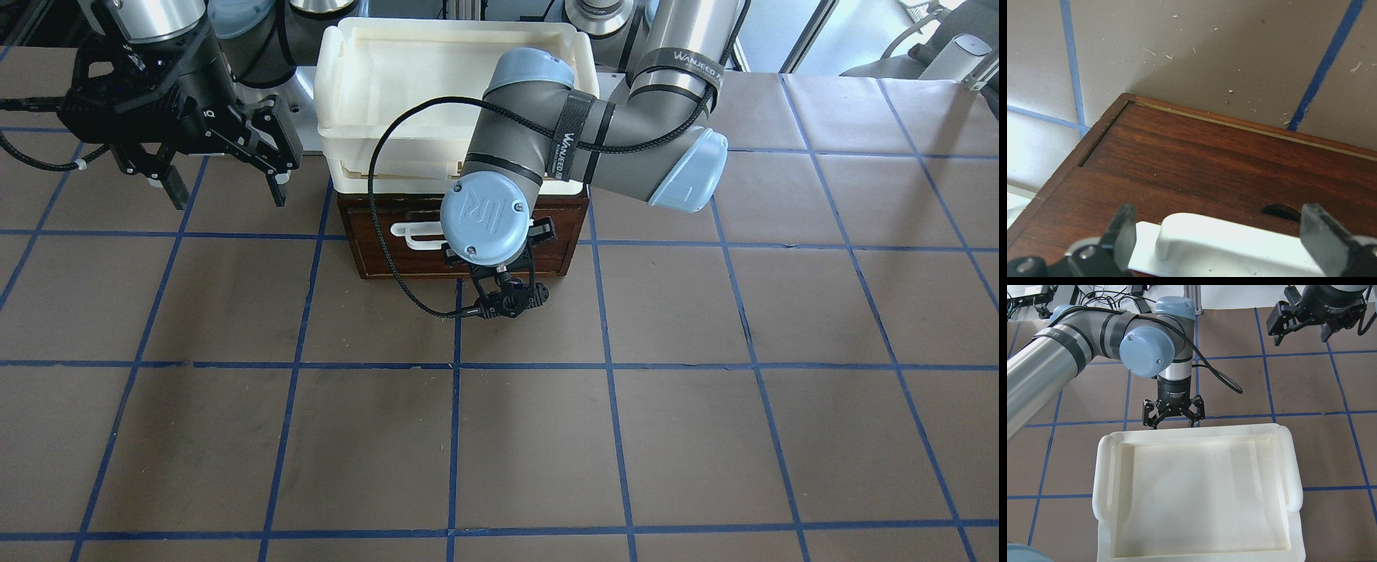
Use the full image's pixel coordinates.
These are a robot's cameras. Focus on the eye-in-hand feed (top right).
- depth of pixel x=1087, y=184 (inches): 8
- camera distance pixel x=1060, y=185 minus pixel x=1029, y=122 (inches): -7
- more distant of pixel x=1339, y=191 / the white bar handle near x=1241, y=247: pixel x=1339, y=191
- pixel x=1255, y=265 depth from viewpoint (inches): 8
